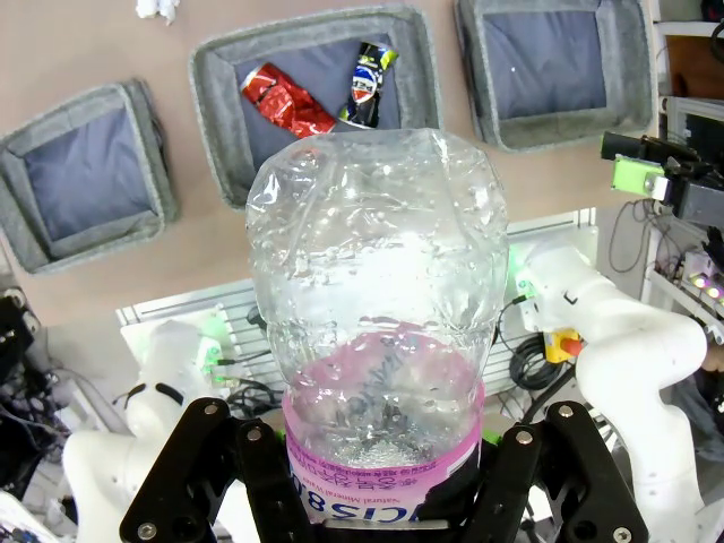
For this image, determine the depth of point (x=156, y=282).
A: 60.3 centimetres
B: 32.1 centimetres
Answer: A
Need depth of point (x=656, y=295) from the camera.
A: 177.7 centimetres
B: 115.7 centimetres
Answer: A
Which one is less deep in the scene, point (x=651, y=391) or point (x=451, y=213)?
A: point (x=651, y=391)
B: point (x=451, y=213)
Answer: B
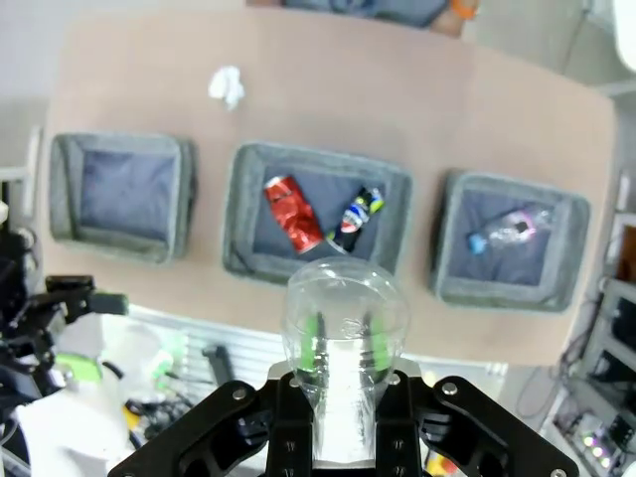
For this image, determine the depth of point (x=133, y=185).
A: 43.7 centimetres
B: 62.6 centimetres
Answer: B
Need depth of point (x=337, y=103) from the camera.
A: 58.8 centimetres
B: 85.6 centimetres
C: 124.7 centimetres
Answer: A
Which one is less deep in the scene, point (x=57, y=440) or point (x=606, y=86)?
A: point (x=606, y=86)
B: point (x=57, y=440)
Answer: B
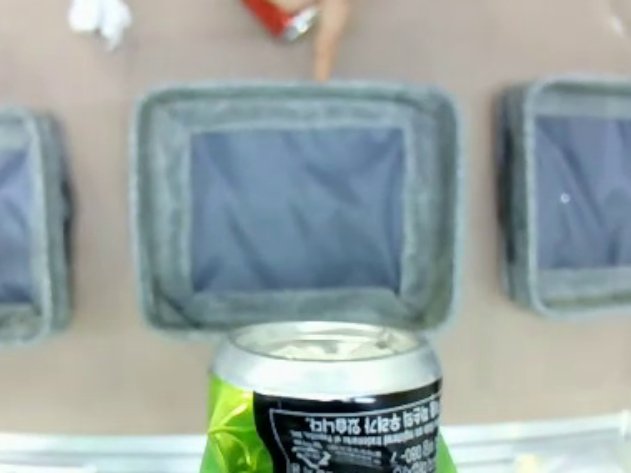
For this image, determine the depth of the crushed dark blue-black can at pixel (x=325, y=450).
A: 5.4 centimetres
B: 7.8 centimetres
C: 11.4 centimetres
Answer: C
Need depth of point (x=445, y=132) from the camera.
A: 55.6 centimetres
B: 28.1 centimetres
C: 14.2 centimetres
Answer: A
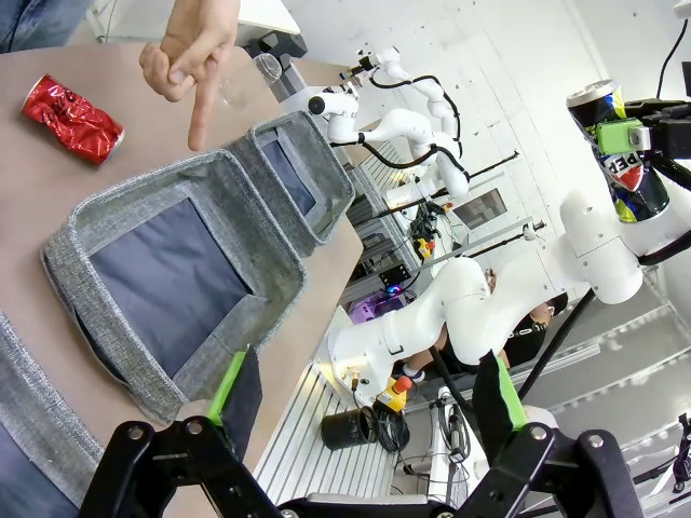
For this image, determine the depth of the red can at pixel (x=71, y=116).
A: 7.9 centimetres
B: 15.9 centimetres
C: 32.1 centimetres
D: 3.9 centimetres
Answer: C
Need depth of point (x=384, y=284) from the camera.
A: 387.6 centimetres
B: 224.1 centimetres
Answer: B
